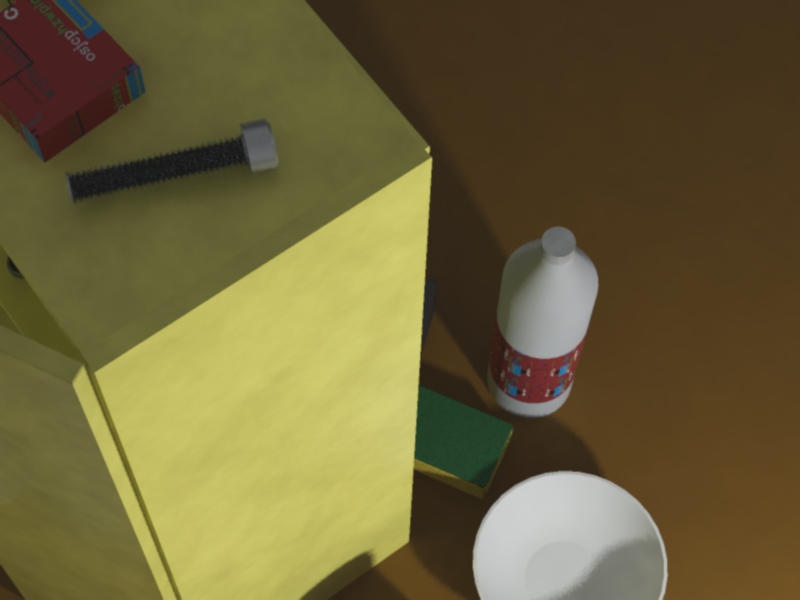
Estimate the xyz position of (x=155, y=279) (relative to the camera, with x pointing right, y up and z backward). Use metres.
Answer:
(-0.139, 0.012, -0.963)

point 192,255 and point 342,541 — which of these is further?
point 342,541

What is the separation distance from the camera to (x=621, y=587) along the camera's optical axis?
65.37 inches

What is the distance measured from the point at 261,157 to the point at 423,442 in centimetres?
76.2

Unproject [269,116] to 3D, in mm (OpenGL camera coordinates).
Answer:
(-78, 109, -1010)

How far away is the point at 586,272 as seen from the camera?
60.24 inches

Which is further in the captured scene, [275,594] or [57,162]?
[275,594]

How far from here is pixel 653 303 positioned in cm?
180.3

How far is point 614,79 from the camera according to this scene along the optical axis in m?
1.922

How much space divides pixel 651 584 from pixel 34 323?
0.699 meters

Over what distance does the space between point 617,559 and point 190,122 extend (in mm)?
829

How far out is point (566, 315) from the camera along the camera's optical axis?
5.025 ft

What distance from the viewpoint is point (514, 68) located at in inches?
75.85

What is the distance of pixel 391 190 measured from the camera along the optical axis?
1000mm

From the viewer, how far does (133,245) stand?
97.2 centimetres

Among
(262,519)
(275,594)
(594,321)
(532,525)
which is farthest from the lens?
(594,321)

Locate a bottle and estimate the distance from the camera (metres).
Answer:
(541,324), 1.538 metres

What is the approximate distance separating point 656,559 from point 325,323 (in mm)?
657
